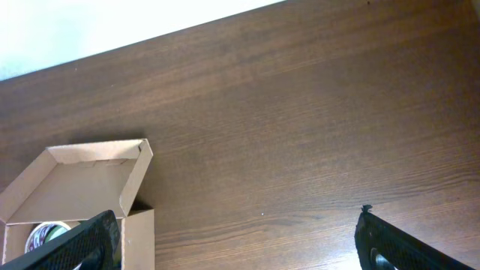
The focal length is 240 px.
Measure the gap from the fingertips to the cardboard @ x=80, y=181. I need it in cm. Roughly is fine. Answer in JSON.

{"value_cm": 43}

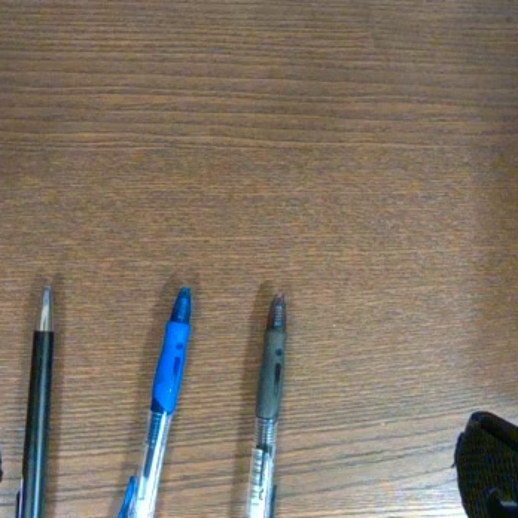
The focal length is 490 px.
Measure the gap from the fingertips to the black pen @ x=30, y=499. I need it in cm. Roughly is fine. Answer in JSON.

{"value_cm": 16}

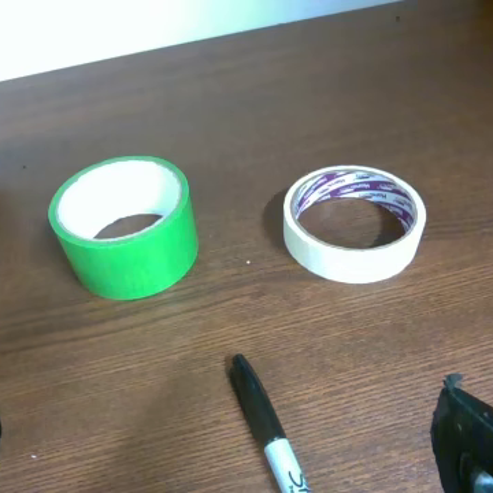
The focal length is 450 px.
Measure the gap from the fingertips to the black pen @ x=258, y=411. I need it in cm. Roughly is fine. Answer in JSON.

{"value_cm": 13}

